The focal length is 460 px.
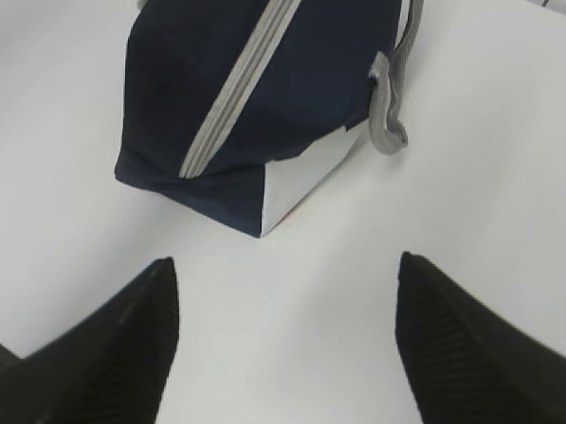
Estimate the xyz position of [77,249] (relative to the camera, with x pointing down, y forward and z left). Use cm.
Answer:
(3.2, 40.6, 17.6)

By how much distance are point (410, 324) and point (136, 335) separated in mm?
61

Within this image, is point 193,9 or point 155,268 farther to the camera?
point 193,9

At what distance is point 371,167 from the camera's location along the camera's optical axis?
1.414ft

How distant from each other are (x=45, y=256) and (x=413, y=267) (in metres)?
0.376

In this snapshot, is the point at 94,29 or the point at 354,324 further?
the point at 94,29

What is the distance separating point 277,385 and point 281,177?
0.519 ft

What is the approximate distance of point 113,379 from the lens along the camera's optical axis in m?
0.080

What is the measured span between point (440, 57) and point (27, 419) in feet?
1.640

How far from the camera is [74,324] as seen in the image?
383 mm

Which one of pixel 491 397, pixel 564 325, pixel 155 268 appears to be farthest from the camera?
pixel 564 325

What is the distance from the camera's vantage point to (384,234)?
1.326 feet

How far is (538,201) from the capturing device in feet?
1.348

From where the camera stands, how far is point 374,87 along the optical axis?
0.308 meters

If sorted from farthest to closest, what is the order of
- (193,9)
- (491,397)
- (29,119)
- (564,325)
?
(29,119)
(564,325)
(193,9)
(491,397)

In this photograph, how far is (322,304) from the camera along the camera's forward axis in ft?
1.254

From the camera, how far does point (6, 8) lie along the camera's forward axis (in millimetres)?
519

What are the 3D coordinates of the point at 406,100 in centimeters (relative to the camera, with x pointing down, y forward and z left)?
(-11.1, 45.9, -12.3)

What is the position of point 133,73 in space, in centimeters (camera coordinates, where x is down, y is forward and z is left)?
(-7.8, 26.0, 8.4)

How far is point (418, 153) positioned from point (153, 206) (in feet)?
0.820

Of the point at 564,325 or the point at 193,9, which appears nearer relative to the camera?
the point at 193,9

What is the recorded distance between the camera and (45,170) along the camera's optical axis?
43.6cm

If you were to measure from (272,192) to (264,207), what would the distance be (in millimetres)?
16
